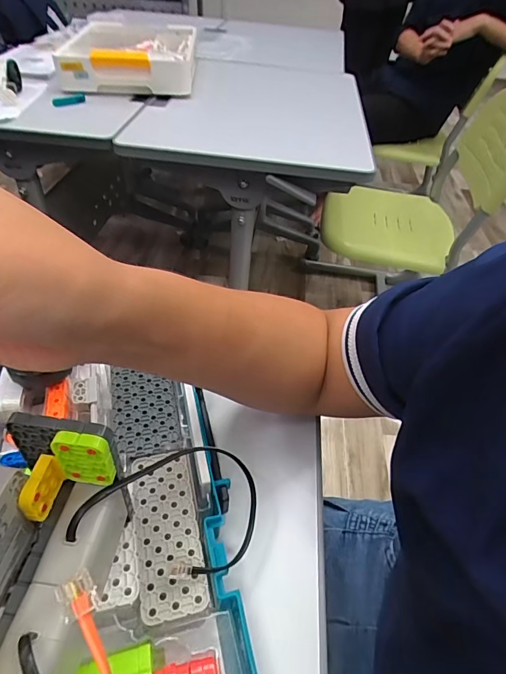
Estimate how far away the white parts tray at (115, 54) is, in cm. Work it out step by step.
Opposite edges: (53, 56), (195, 62)
Actual size ≈ 35.6 cm
Size in the image = √((195 − 53)² + (62 − 56)²) = 142 px
Focal length ≈ 420 px
Distance from the camera = focal length × actual size / size in the image = 420 × 35.6 / 142 = 105.3 cm
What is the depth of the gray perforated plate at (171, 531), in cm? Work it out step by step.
Opposite edges: (159, 469), (176, 619)
Actual size ≈ 9.6 cm
Size in the image = √((176 − 159)² + (619 − 469)²) = 151 px
Distance from the camera = focal length × actual size / size in the image = 420 × 9.6 / 151 = 26.7 cm
